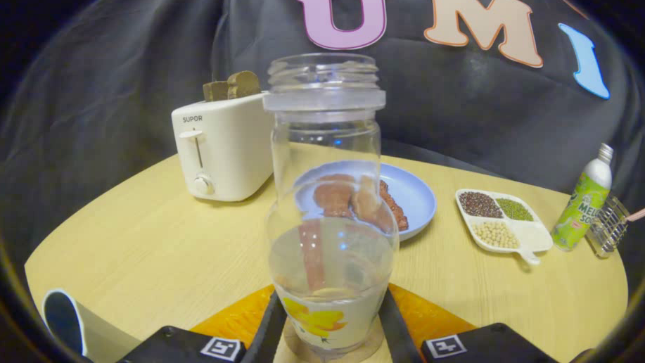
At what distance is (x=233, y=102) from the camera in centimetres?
28.0

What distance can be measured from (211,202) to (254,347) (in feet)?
1.033

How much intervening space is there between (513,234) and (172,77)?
1029mm

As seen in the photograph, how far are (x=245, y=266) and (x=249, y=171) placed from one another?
16.9 centimetres

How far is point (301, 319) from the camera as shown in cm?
9.9

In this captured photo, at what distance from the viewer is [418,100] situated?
1.717ft

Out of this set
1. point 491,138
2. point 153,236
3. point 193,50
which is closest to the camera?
point 153,236

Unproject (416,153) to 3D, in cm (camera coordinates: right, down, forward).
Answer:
(26.3, -9.6, 60.7)

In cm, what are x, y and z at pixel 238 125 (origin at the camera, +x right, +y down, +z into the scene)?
(-11.5, -8.9, 29.5)

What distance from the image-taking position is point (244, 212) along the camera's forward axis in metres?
0.315

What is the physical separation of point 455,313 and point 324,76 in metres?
0.229

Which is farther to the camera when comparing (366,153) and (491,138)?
(491,138)

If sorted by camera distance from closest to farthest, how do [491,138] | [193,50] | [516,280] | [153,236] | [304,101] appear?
[304,101]
[516,280]
[153,236]
[491,138]
[193,50]

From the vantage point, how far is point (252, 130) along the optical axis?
1.079 ft

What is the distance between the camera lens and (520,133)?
41.2 centimetres

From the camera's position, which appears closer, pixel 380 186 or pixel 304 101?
pixel 304 101

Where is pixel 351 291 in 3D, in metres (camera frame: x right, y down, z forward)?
(0.011, 0.052, 0.085)

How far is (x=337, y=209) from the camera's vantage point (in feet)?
0.274

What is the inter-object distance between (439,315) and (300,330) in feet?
0.265

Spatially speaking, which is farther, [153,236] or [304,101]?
[153,236]

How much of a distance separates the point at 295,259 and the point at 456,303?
183 mm

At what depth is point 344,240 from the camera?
8.4cm

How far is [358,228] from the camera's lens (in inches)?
3.36
